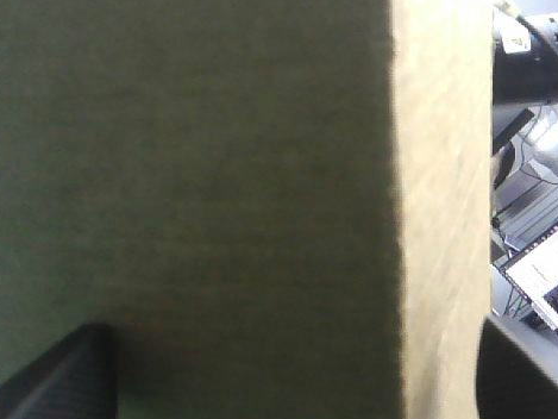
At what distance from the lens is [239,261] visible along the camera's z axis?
0.101 m

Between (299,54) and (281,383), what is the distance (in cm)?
5.9

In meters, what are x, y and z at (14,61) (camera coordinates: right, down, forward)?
(-0.046, -0.026, 0.105)

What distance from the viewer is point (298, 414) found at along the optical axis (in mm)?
108

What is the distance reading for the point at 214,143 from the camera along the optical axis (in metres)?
0.095

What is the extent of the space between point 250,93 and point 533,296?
235.7cm

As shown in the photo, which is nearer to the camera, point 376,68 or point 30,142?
point 376,68

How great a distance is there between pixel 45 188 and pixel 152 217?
23mm

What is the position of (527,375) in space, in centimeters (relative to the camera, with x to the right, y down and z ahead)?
(4.1, 2.7, 9.6)

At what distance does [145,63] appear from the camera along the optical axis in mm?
95

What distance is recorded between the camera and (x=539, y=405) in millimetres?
93

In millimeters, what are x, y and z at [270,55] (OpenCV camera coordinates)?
(-1, -23, 87)

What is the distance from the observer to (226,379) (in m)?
0.112

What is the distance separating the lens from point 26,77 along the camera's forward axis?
0.105 m

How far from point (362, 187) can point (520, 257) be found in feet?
7.465

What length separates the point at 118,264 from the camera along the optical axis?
11.2 cm

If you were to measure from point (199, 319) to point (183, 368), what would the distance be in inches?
0.50

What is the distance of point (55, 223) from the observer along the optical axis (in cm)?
11.4
